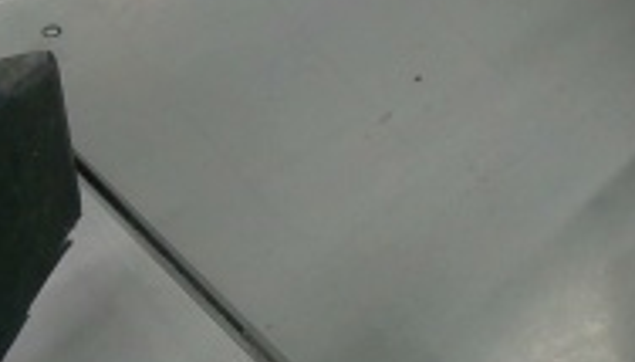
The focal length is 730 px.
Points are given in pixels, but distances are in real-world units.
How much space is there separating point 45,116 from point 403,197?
70 millimetres

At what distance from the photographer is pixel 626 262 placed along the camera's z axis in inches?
5.47

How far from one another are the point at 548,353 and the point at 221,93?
7.4cm

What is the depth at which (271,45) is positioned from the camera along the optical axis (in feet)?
0.47

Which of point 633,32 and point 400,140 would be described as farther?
point 633,32

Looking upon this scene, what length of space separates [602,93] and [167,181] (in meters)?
0.10

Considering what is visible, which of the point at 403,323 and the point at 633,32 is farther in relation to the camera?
the point at 633,32

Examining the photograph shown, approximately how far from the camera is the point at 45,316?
0.356 feet

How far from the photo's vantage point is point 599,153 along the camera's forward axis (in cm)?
15.1

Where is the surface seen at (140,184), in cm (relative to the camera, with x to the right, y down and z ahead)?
(-2.9, 0.0, 12.2)

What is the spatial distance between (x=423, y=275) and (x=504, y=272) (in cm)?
1.6

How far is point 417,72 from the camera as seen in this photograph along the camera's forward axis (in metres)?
0.15

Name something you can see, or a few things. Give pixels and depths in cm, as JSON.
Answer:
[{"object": "lid", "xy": [379, 99], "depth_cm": 14.3}]

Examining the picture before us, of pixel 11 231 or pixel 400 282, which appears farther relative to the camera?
pixel 400 282

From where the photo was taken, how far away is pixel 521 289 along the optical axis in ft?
0.43

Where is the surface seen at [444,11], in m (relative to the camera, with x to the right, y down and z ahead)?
(0.028, -0.038, 0.159)

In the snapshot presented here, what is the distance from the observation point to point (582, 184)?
0.477ft

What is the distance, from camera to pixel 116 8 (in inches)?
5.40
